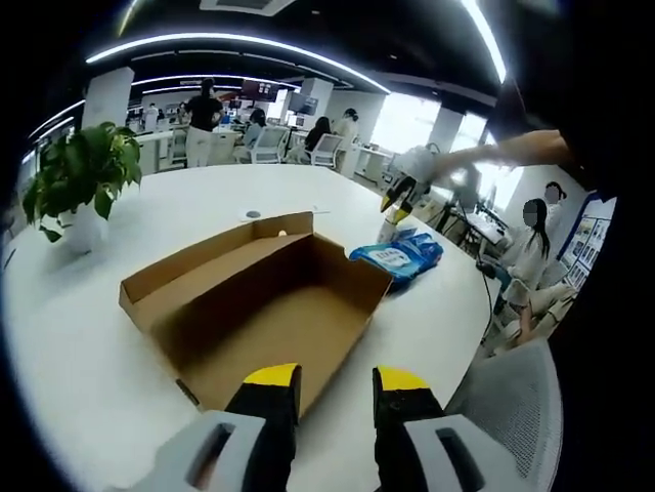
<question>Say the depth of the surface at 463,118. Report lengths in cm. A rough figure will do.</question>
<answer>Roughly 303 centimetres.</answer>
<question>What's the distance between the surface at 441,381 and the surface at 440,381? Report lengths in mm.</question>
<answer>It's about 2 millimetres.</answer>
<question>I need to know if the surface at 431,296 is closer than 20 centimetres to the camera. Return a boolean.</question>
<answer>False</answer>
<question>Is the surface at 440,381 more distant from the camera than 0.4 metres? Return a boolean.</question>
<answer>False</answer>
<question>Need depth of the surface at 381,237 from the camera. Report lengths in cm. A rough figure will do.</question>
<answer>Close to 55 centimetres.</answer>
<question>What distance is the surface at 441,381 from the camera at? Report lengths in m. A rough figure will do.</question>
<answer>The surface at 441,381 sits about 0.28 metres away.</answer>
